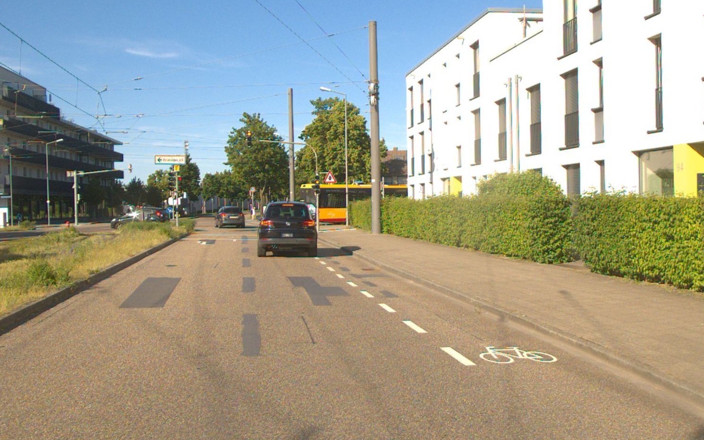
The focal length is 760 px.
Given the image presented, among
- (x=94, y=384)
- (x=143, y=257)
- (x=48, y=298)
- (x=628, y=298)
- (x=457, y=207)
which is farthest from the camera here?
(x=457, y=207)

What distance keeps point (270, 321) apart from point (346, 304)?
1977 millimetres

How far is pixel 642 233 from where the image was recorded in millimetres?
13305

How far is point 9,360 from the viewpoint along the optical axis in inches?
297

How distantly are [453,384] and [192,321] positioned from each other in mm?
4585

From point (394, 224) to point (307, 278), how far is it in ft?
62.8

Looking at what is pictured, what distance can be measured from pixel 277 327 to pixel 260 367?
2434mm

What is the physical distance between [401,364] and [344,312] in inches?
143

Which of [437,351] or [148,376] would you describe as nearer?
[148,376]

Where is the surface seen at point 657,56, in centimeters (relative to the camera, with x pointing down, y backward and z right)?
(-403, -1945, 791)

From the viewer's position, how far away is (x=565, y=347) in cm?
822

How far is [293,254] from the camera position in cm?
2383

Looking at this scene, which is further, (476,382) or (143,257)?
(143,257)

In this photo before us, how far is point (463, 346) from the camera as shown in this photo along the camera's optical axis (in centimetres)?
837

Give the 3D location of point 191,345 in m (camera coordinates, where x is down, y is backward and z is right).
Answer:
(1.31, -8.40, -1.76)

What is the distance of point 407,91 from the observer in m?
47.2

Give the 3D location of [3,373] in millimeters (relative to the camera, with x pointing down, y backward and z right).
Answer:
(1322, -6983, -3156)

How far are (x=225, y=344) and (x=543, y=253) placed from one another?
35.5 feet

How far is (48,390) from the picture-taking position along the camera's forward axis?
249 inches

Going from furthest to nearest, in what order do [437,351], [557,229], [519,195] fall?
[519,195], [557,229], [437,351]

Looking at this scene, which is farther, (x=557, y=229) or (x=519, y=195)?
(x=519, y=195)

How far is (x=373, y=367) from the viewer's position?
724 cm

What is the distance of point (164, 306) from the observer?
1157cm
